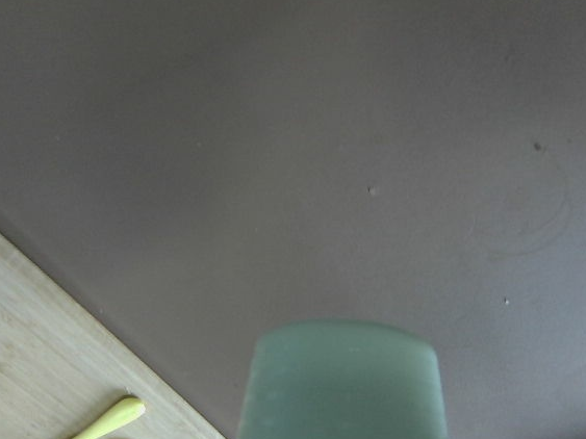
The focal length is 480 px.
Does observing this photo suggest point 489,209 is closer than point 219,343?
Yes

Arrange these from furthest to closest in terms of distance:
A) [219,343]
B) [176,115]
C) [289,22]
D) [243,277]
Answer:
[219,343] → [243,277] → [176,115] → [289,22]

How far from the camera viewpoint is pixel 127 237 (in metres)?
0.333

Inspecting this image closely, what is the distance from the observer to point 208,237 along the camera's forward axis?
1.072 feet

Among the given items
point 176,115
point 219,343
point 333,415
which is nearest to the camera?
point 333,415

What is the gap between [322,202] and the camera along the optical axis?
0.307 metres

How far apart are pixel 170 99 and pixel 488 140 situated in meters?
0.188

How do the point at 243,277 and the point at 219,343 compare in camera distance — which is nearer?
the point at 243,277

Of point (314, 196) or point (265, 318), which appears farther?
point (265, 318)

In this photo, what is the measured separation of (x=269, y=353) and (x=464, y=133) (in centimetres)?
19.7

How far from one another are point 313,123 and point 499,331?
19.7 cm

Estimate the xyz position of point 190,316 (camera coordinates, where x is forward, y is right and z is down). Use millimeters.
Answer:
(360, -76, 73)

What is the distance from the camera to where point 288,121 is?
28.5cm

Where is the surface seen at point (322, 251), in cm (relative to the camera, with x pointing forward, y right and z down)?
(32.3, 2.0, 2.1)

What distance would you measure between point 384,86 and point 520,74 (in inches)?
2.86

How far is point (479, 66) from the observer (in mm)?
260

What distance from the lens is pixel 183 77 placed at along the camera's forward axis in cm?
27.9

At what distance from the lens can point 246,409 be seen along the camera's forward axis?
0.441 ft

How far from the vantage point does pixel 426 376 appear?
12.7cm

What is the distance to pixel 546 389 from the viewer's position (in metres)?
0.358

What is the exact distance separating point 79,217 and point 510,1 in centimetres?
29.2

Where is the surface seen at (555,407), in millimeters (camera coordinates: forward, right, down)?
(364, 199, 142)

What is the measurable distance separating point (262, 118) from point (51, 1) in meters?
0.133
